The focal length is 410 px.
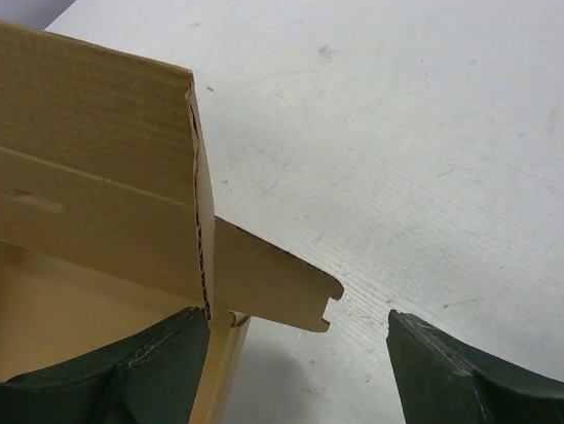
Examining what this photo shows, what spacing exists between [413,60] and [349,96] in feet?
0.224

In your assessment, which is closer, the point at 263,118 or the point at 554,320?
the point at 554,320

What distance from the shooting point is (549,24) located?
335 millimetres

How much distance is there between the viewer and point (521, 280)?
25.0cm

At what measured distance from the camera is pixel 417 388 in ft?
0.359

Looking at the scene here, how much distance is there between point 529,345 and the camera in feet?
0.763

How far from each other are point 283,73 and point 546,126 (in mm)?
251

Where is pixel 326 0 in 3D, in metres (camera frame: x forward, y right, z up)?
(0.459, 0.051, 0.245)

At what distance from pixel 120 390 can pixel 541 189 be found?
29.1cm

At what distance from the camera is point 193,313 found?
0.130 metres

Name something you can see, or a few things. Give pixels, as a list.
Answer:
- box wall (74, 164)

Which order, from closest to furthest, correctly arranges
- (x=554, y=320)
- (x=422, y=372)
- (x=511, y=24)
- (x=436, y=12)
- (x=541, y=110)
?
(x=422, y=372) → (x=554, y=320) → (x=541, y=110) → (x=511, y=24) → (x=436, y=12)

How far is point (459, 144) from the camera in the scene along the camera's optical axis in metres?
0.312

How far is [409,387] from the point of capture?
0.382 feet

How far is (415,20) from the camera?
15.51 inches

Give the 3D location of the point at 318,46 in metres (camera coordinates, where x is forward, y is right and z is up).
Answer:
(0.425, 0.040, 0.176)

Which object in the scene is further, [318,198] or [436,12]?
[436,12]
